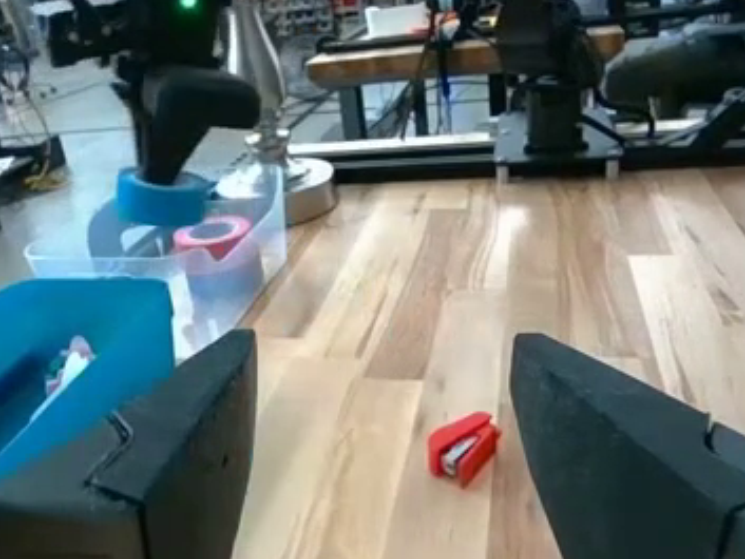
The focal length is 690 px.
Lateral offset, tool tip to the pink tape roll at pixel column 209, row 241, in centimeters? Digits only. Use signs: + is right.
-10.3
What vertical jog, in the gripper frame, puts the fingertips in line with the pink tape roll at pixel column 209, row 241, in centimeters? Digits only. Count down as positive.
11.6
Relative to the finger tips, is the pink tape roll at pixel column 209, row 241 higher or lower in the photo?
higher
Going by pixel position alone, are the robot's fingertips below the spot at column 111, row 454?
no
